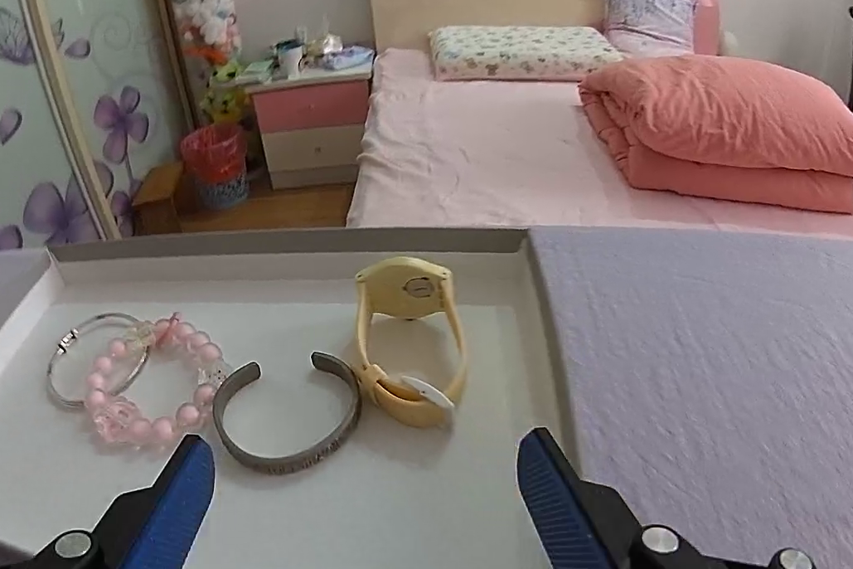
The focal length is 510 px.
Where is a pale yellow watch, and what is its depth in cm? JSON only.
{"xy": [398, 286], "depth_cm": 24.6}
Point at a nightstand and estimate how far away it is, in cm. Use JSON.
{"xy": [310, 118], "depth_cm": 180.8}
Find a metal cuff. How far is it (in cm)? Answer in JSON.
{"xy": [273, 465], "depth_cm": 20.3}
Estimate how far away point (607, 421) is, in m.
0.207
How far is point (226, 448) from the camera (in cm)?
21.2
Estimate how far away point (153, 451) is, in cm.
21.8
